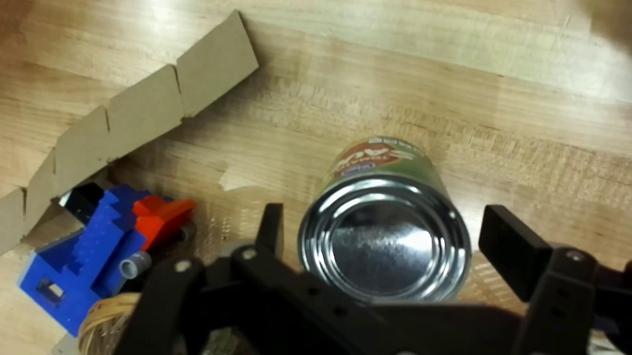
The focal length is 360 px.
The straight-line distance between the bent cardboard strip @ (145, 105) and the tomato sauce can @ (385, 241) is 15.7 cm.
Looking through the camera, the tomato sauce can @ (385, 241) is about 14.1 cm away.
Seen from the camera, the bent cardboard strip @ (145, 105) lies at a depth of 20.9 cm.
